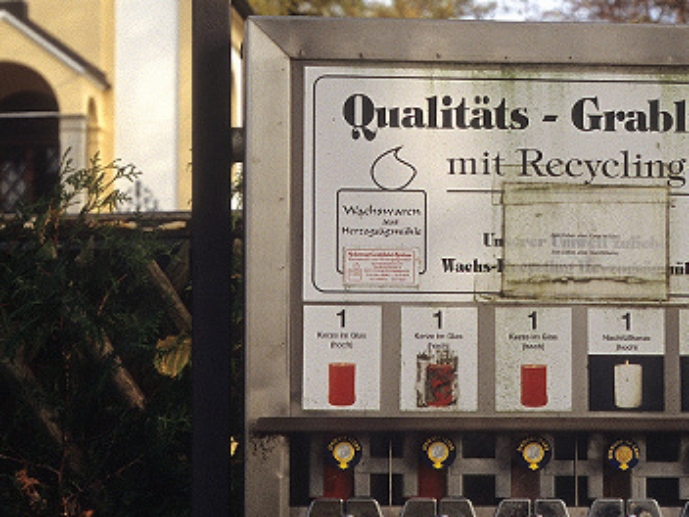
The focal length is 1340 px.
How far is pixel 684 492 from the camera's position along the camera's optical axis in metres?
2.79

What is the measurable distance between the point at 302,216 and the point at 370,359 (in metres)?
0.33

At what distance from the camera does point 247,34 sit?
2.80 m

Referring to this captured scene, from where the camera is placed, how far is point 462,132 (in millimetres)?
2800

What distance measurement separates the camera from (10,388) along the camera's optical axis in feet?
12.5

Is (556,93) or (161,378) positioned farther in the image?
(161,378)

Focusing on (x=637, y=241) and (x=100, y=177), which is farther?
(x=100, y=177)

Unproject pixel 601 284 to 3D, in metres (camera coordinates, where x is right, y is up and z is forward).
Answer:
(0.53, -0.05, 2.78)

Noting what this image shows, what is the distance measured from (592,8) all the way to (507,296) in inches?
775

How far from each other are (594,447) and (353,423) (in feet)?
1.69

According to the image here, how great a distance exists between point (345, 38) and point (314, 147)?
24 cm

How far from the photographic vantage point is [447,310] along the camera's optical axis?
2752 millimetres

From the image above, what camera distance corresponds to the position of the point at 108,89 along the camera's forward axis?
2262 centimetres

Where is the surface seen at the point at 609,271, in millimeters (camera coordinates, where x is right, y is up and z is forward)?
(551, -26, 2782)

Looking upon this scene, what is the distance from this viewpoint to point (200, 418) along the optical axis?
113 inches

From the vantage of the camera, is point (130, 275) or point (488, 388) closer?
point (488, 388)

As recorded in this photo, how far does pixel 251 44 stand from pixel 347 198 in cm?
37

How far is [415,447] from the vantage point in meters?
2.77

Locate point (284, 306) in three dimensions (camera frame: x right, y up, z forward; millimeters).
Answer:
(-122, -98, 2750)

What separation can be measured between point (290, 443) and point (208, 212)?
20.8 inches

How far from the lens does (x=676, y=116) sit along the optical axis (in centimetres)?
282
